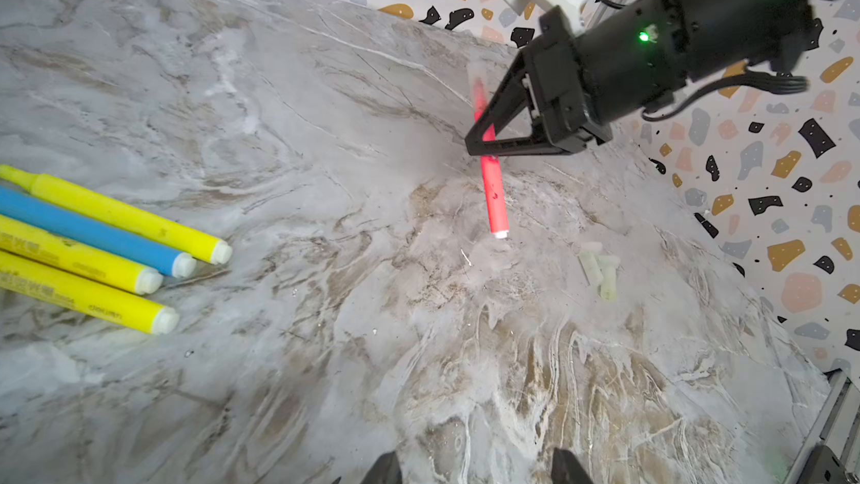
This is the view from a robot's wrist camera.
**Would shifting the gripper slightly leftward, as seen by the camera, bring it nearer to the blue pen near (149, 258)? Answer in JSON.**
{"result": "yes"}

**Which side border of the image, left or right, has less space between it and the blue pen near (149, 258)? Answer in JSON.**
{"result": "left"}

**Which of left or right would make the claim 'the frosted pen cap near (183, 266) isn't on the gripper's ___' the truth, judging by the camera view? Answer in JSON.**
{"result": "right"}

**To centre the yellow pen near (91, 296) in view, should the wrist camera pan right or left? Answer in JSON.**
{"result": "left"}

